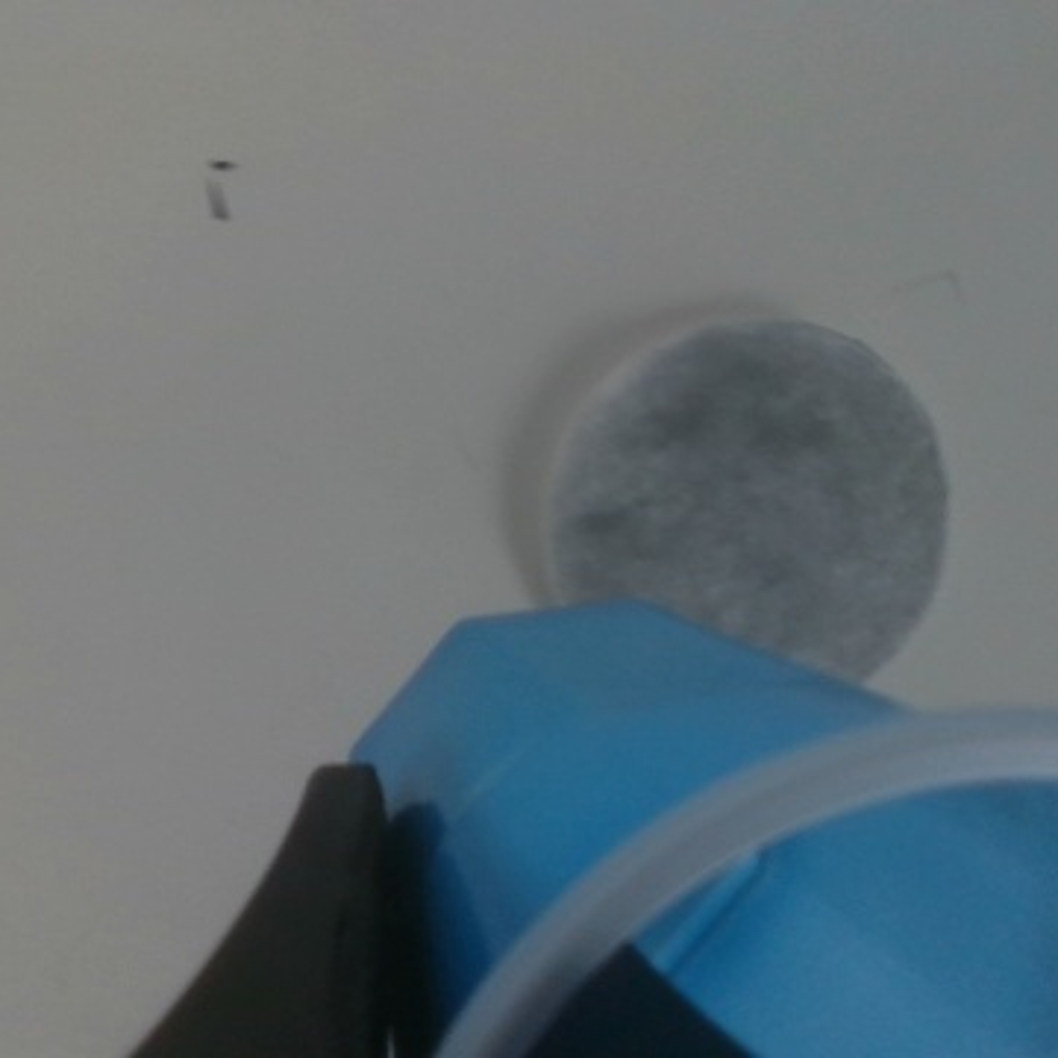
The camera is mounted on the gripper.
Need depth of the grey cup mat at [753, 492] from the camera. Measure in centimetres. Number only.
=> 29.0
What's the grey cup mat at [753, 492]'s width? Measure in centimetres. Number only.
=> 8.7
